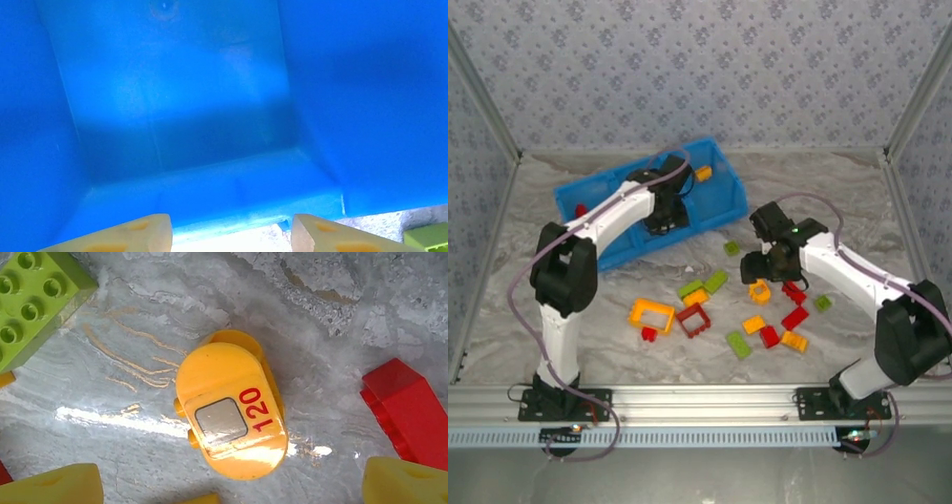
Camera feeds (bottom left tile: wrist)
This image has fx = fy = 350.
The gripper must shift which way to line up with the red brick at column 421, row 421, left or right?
right
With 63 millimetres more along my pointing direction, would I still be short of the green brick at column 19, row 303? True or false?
True.
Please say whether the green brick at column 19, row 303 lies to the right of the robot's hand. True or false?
False.
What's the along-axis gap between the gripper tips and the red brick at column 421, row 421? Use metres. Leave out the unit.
0.044
